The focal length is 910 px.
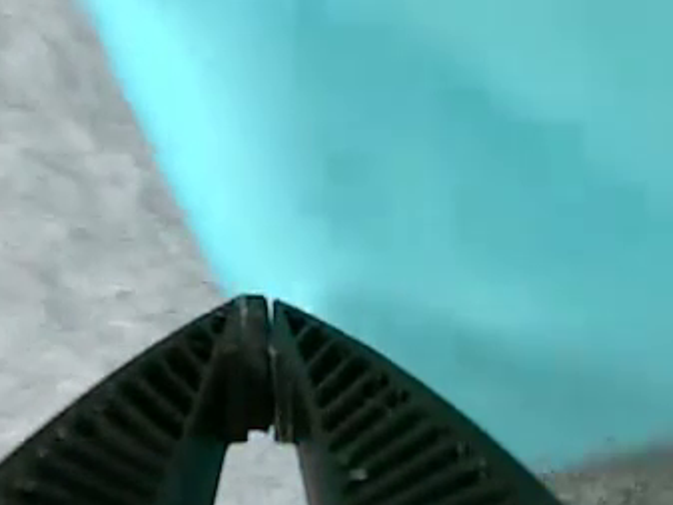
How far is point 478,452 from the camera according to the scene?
0.098 metres

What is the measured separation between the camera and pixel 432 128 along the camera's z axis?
177mm

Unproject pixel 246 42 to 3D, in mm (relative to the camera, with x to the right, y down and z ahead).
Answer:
(-17, -40, 171)

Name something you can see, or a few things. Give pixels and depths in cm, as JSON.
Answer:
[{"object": "teal shirt", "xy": [588, 66], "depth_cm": 17.5}]

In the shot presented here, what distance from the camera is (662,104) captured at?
0.580ft

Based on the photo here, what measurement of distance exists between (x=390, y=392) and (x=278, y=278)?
0.078 meters

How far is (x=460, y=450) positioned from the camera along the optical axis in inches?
3.86

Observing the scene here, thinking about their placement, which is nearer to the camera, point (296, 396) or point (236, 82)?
point (296, 396)

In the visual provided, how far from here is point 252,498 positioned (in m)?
0.198

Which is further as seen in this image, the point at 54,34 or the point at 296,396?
the point at 54,34

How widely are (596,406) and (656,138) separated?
55 millimetres

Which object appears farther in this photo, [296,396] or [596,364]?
[596,364]

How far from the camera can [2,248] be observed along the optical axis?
0.183 m

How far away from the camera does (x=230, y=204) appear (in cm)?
17.9

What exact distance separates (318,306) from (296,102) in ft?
0.135

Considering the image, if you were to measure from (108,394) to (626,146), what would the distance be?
0.116 m

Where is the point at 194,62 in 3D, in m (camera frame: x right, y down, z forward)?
(-0.027, -0.036, 0.171)

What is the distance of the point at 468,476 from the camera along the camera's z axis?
3.73 inches
